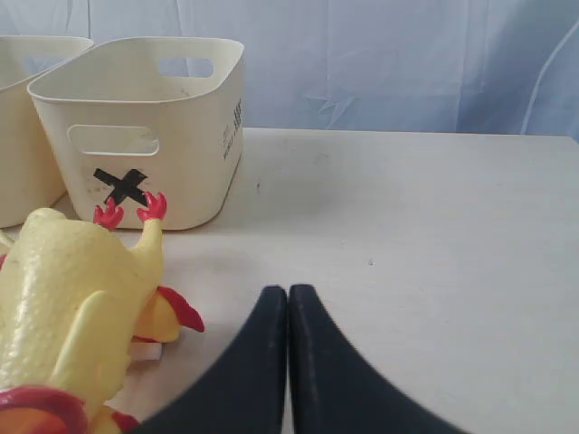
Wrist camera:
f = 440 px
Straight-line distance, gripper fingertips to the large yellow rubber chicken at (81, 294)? ~153 millimetres.
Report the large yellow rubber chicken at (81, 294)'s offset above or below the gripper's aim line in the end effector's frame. 54 millimetres down.
